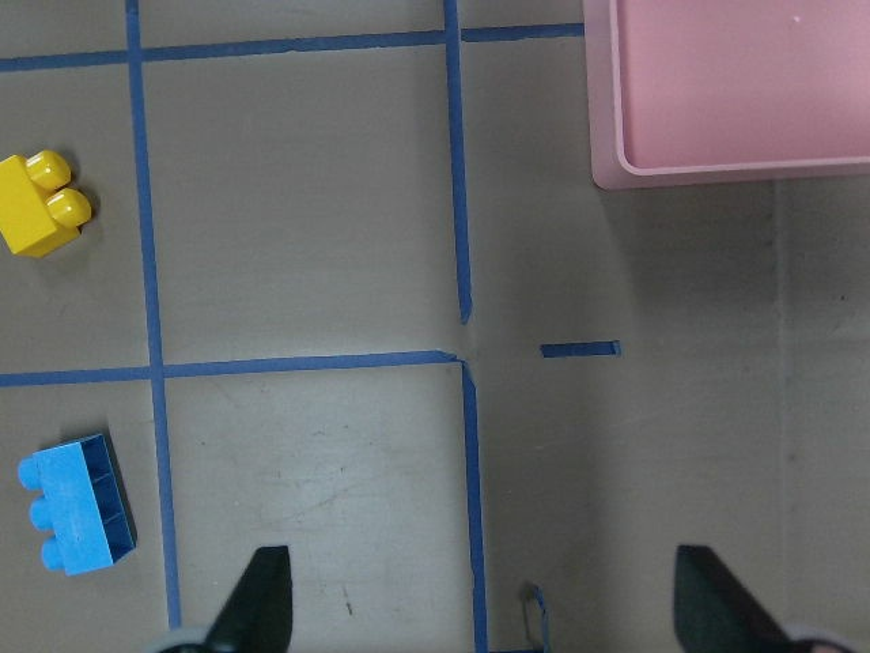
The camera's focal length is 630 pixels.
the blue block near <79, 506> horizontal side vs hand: left
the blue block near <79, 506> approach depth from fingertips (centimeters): 29
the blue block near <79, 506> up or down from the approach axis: down
